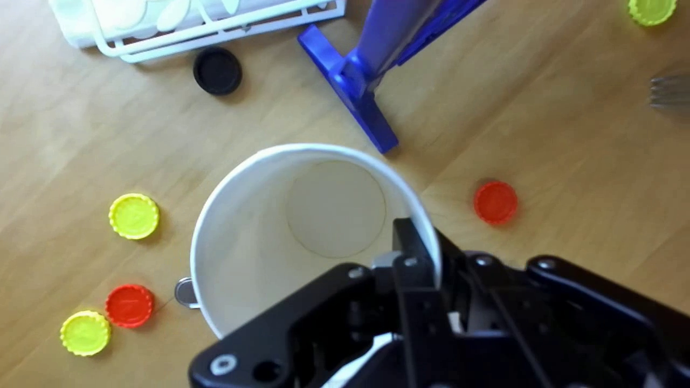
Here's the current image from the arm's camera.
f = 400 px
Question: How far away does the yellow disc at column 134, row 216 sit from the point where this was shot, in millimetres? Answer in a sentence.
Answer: The yellow disc at column 134, row 216 has a depth from the camera of 277 mm.

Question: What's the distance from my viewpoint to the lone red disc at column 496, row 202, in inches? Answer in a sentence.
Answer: Relative to the camera, the lone red disc at column 496, row 202 sits at a depth of 12 in.

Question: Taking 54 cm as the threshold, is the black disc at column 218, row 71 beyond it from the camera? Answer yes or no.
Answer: No

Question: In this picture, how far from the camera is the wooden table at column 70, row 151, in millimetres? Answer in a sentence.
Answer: From the viewpoint of this photo, the wooden table at column 70, row 151 is 274 mm away.

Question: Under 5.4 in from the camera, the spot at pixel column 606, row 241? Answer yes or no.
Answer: No

